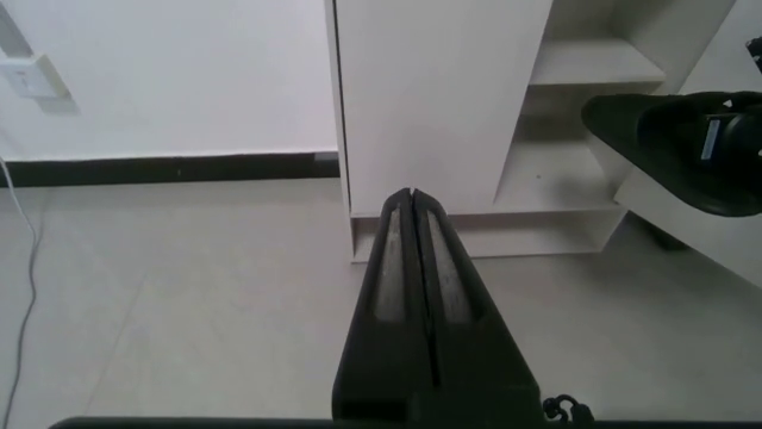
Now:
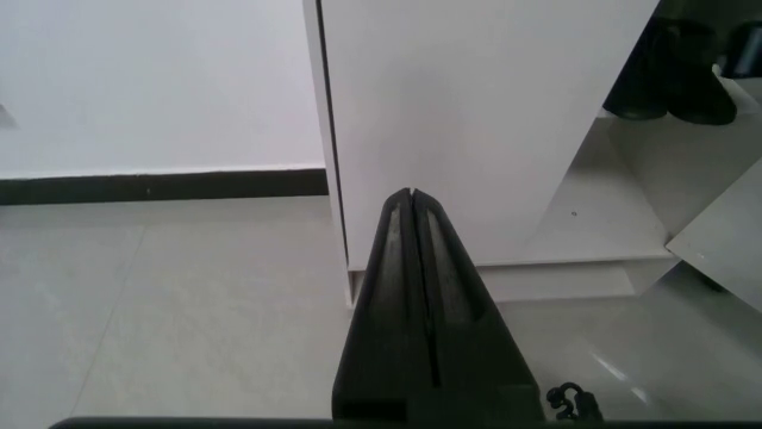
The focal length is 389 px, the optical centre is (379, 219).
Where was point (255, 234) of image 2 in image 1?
[271, 207]
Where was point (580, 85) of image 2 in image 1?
[517, 49]
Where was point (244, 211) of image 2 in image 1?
[262, 190]
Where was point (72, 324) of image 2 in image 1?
[116, 277]
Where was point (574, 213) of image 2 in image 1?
[537, 177]
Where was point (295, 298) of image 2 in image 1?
[307, 256]
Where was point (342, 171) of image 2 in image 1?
[351, 118]
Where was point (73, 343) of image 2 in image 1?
[117, 292]
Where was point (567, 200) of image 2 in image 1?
[531, 168]
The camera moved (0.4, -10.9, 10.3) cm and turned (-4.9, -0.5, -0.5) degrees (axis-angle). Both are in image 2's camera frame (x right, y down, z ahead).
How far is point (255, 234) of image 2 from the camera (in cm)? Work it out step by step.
Same point in image 1: (271, 207)
Lens distortion: small
Without the rotation = (271, 207) rotated by (4.9, 0.5, 0.5) degrees = (274, 173)
Shift in y = 173 - 234 = -61 px
Pixels from centre = 173 - 219 = -46 px
Depth = (focal length * move down - pixels from centre * move ahead) / shift = (389 * (-10.9) - (-46) * 10.3) / (-61) = (-4240.1 - (-473.8)) / (-61) = -3766.3 / (-61) = 61.7 cm
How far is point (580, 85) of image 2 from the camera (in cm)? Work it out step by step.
Same point in image 1: (517, 49)
Lens distortion: small
Without the rotation = (517, 49) rotated by (4.9, 0.5, 0.5) degrees = (529, 8)
Shift in y = 8 - 85 = -77 px
Pixels from centre = 8 - 219 = -211 px
Depth = (focal length * move down - pixels from centre * move ahead) / shift = (389 * (-10.9) - (-211) * 10.3) / (-77) = (-4240.1 - (-2173.3)) / (-77) = -2066.8 / (-77) = 26.8 cm
